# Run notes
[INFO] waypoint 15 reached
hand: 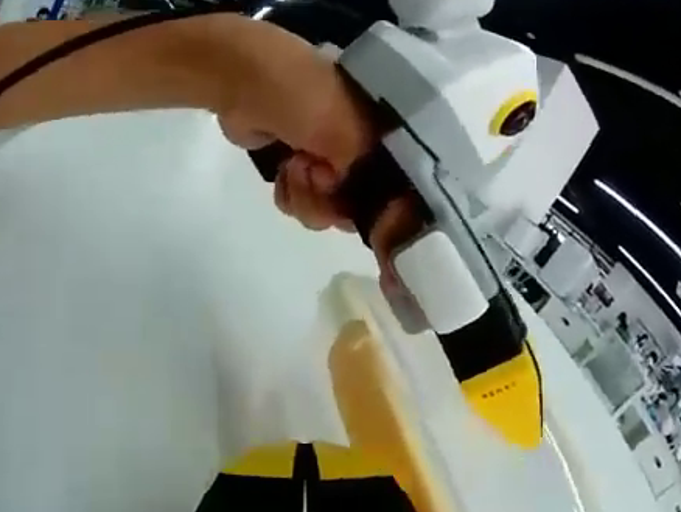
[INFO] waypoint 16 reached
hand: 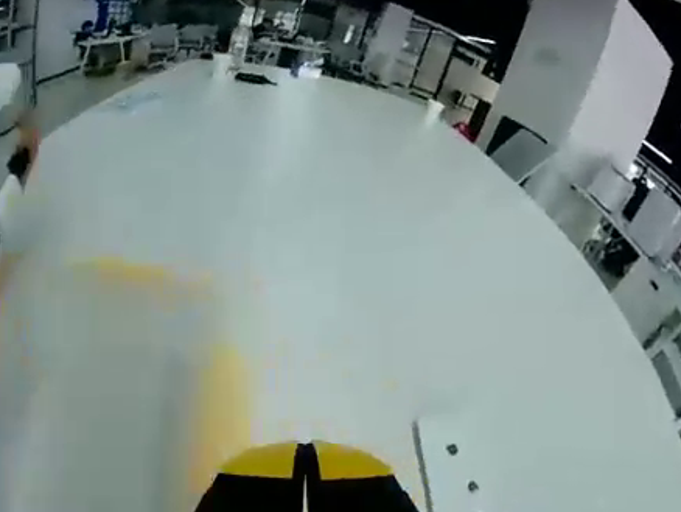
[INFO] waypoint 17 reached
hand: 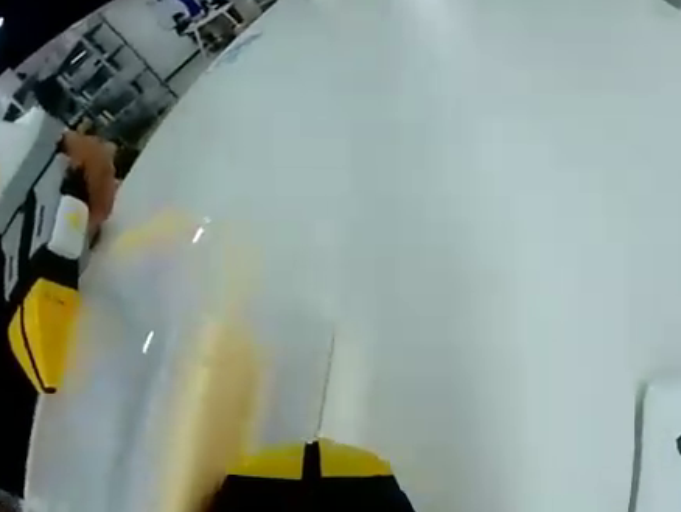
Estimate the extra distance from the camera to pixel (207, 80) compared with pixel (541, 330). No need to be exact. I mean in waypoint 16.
Around 55 cm, I think.
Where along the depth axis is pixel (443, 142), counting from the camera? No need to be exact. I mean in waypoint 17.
About 21 cm.
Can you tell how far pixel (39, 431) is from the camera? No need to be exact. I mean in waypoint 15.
Pixel (39, 431) sits about 8 cm away.
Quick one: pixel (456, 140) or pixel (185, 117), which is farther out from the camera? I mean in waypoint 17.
Pixel (185, 117) lies farther out.
